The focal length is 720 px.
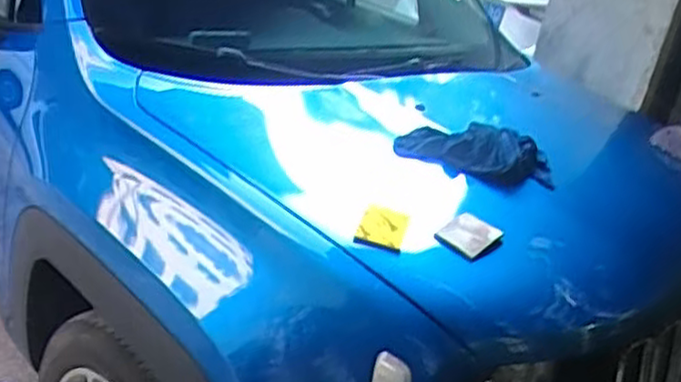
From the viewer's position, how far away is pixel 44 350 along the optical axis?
164.9cm

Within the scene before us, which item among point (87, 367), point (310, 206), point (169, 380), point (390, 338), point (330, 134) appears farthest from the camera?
point (310, 206)

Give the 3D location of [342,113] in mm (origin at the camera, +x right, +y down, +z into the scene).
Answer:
(5, -171, 1586)

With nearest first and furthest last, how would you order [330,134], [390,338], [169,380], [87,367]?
1. [390,338]
2. [169,380]
3. [87,367]
4. [330,134]

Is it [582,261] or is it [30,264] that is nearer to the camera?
[582,261]

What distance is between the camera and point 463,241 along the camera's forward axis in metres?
1.15

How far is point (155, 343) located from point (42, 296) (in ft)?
1.38

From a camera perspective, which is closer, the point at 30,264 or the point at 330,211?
the point at 30,264

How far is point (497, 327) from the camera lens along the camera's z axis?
109.4cm

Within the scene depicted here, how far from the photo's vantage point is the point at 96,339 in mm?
1445

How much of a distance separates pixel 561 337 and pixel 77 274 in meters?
0.93

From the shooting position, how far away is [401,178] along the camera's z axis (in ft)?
5.87

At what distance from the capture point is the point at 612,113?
2.77 meters

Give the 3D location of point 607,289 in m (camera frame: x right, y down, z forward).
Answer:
(0.429, 0.159, 1.159)

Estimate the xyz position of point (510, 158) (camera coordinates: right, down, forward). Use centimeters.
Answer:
(32.7, -6.2, 138.9)

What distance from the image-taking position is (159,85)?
1.38m

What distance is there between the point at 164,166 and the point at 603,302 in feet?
3.38

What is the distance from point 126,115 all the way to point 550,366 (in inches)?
35.81

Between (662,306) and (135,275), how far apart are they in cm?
89.0

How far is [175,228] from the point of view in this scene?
2040mm

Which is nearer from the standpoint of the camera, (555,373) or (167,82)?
(555,373)

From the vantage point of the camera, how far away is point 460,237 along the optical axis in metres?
1.15

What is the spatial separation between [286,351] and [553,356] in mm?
421
